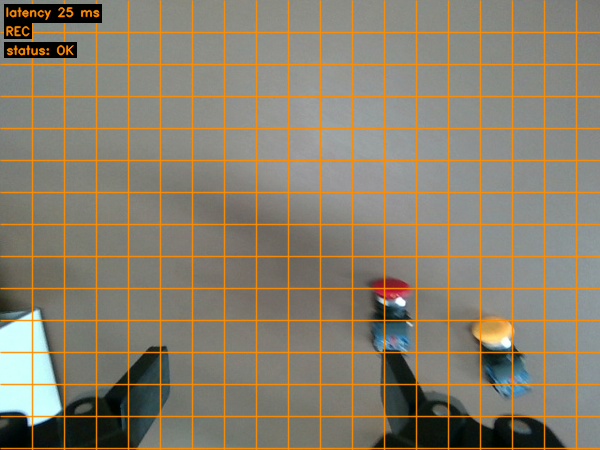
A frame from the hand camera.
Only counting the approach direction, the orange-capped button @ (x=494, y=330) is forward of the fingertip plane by 20.7 centimetres.
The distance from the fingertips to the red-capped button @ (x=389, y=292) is 22.7 centimetres.
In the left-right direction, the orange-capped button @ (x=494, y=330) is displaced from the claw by 21.6 centimetres right.
